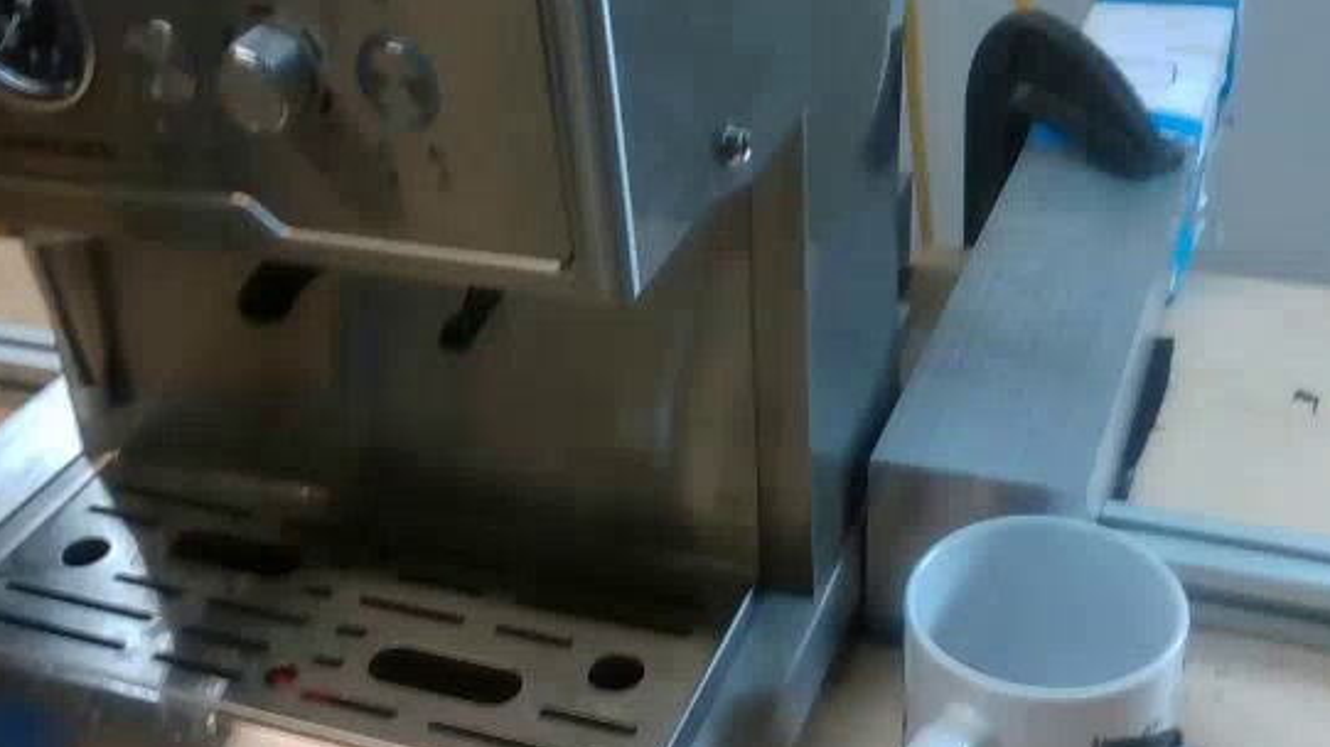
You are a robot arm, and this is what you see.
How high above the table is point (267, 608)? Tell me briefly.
Its height is 0.056 metres.

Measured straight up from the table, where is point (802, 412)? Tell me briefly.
Its height is 0.125 metres.

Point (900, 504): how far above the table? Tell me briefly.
It's 0.065 metres up.

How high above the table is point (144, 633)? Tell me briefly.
It's 0.056 metres up.

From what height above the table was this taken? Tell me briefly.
It's 0.398 metres up.

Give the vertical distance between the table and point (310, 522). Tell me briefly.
Its height is 0.056 metres.

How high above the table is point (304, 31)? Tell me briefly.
Its height is 0.286 metres.

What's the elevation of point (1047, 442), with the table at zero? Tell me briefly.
It's 0.080 metres up.

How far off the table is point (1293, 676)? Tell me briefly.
Its height is 0.000 metres.

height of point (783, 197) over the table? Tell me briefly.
It's 0.198 metres up.

